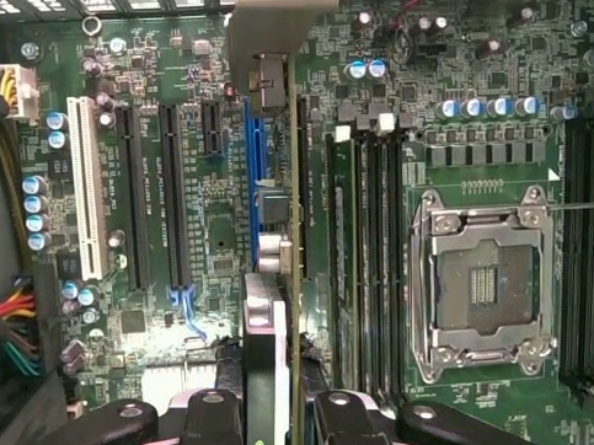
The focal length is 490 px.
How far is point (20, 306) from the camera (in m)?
0.211
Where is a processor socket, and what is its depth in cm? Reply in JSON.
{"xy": [481, 262], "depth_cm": 24.9}
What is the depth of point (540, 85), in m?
0.243
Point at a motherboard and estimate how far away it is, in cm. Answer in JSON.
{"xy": [461, 126], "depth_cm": 24.3}
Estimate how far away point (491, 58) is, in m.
0.240
